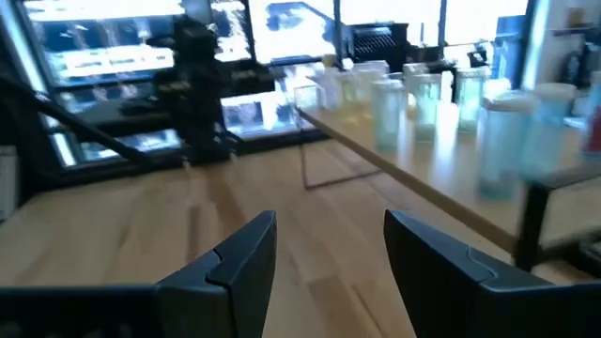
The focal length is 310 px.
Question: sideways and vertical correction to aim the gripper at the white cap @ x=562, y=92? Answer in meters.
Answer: right: 0.175 meters, then up: 0.031 meters

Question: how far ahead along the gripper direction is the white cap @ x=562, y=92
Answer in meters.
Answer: roughly 0.130 meters

